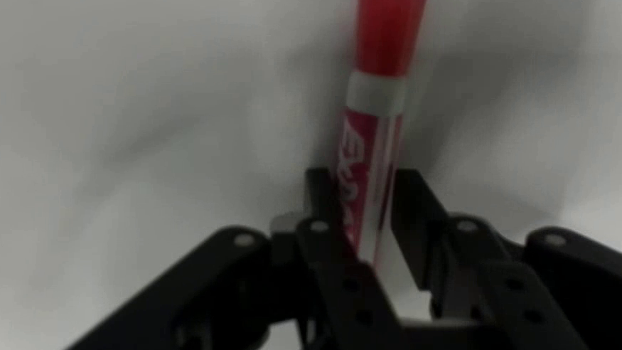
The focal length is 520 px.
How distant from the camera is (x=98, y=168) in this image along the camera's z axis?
15.5 cm

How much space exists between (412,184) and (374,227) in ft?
0.06

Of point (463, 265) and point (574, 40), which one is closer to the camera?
point (463, 265)

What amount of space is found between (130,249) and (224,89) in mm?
63

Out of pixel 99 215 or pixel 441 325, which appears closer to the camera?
pixel 441 325

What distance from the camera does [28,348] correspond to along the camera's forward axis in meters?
0.18

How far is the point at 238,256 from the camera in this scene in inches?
4.48

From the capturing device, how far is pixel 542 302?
98mm

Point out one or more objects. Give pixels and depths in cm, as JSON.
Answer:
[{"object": "red marker", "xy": [384, 33], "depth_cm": 13.2}]

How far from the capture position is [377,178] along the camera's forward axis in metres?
0.15

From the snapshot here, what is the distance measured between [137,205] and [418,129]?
90 millimetres

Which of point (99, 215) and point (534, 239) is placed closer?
point (534, 239)

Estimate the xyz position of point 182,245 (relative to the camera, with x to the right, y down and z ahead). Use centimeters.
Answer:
(-4.2, 2.3, 17.0)

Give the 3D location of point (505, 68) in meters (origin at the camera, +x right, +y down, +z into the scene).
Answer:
(0.056, -0.031, 0.157)

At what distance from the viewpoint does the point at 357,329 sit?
8.8cm

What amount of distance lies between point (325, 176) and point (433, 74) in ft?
0.14

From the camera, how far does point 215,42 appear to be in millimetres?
143

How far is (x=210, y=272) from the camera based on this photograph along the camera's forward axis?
0.354ft
